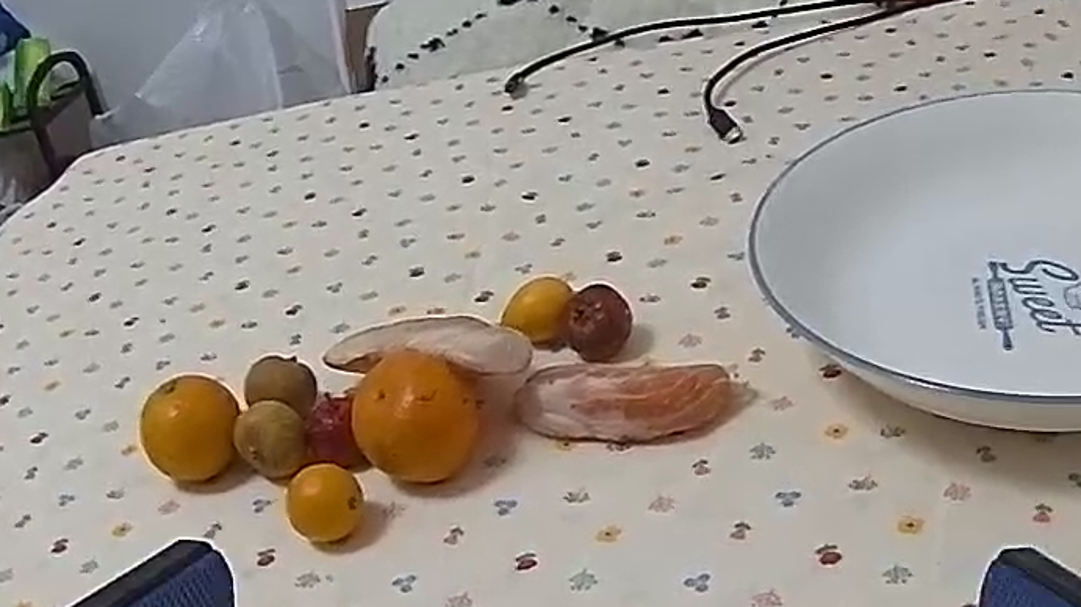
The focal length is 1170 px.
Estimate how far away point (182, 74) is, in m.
1.748
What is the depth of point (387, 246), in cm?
53.9
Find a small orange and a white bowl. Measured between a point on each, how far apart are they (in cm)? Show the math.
Small orange: at (413, 416), depth ≈ 37.0 cm
White bowl: at (1031, 254), depth ≈ 42.5 cm
Difference in the image plane ≈ 23.0 cm
Depth difference = 42.5 − 37.0 = 5.5 cm
Total distance = √(difference in the image plane² + depth difference²) = √(23.0² + 5.5²) = 23.6 cm
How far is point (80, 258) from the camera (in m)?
0.598
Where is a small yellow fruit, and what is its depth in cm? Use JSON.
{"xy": [327, 501], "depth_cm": 35.9}
